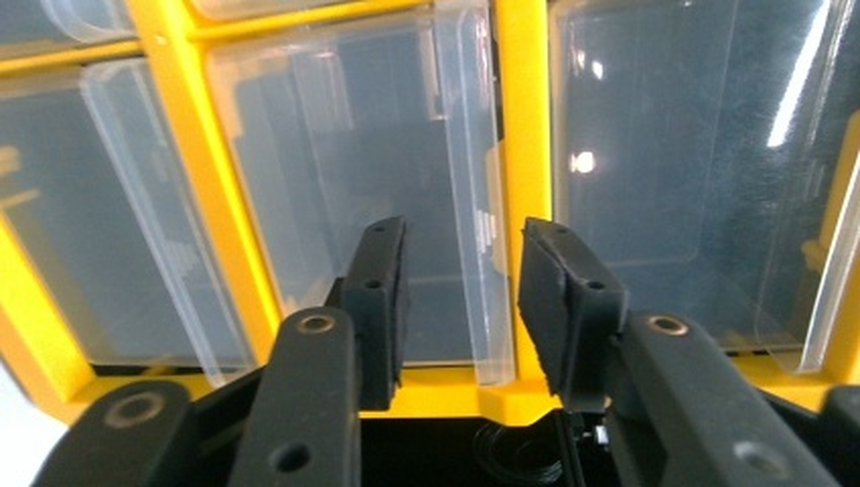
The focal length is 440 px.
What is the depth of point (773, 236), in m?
0.129
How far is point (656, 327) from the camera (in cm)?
7.3
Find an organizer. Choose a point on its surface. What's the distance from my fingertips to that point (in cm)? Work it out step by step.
Where the fingertips would meet: pixel (463, 277), depth ≈ 11.2 cm
Organizer: pixel (355, 100), depth ≈ 12.4 cm
Ahead = object depth − fingertip depth = 12.4 − 11.2 = 1.2 cm
Right of the fingertips ≈ -2.9 cm
Down from the fingertips ≈ -4.9 cm
Distance = √(ahead² + right² + down²) = √(1.2² + (-2.9)² + (-4.9)²) = 5.8 cm
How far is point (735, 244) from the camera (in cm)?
13.1
